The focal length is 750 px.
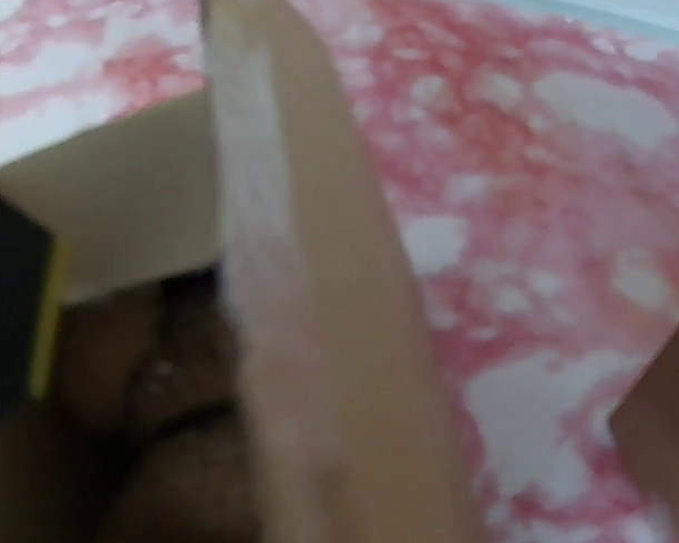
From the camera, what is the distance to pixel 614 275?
1.138ft

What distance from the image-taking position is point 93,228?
0.21 metres

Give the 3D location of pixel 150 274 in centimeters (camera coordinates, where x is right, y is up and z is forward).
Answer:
(-5.4, -0.1, 20.4)

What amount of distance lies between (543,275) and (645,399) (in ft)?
0.41

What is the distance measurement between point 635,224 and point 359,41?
202mm

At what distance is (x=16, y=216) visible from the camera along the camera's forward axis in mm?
129

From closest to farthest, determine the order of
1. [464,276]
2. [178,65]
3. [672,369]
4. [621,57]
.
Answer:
1. [672,369]
2. [464,276]
3. [621,57]
4. [178,65]

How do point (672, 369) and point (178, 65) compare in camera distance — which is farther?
point (178, 65)

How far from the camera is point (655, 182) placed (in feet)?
1.19

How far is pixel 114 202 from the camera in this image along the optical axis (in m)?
0.22

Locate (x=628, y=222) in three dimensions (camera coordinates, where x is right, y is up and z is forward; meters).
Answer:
(0.147, 0.025, 0.357)

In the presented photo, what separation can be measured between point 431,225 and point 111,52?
10.58 inches

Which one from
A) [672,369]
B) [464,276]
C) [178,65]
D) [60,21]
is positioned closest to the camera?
[672,369]

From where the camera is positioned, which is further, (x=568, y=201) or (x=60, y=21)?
(x=60, y=21)

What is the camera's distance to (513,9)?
1.410 ft

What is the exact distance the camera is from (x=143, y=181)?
21.8cm

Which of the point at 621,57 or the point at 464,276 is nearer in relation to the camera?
the point at 464,276

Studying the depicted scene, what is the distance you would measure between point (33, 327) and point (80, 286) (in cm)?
6.7

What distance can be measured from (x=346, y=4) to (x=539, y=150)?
0.546 feet

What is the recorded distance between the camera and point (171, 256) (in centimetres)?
20.5

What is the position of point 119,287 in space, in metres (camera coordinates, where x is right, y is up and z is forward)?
(-0.063, -0.005, 0.204)

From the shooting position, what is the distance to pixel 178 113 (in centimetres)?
22.6

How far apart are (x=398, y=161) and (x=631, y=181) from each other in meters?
0.13
